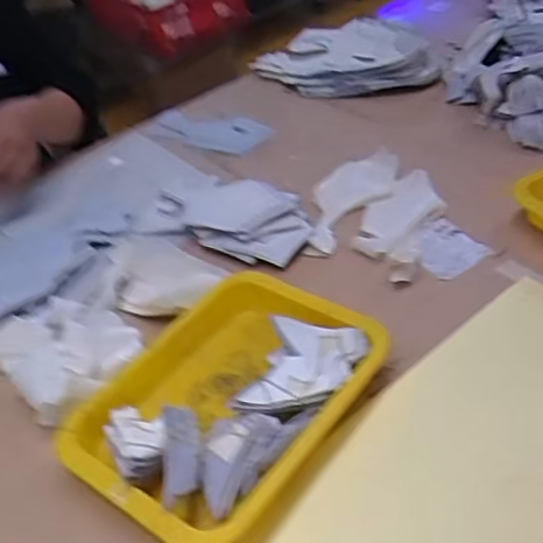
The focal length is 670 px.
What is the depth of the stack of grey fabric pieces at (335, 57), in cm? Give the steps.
Endpoints: (255, 72), (431, 46)
Actual size ≈ 30.0 cm
Size in the image = √((431 − 255)² + (72 − 46)²) = 178 px
Depth = focal length × actual size / size in the image = 670 × 30.0 / 178 = 112.9 cm
